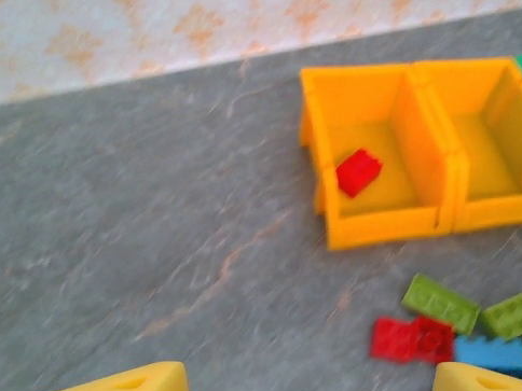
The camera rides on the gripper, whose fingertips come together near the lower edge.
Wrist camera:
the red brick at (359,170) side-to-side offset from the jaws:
2.0 inches right
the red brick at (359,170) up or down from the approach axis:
down
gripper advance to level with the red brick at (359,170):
13.8 inches
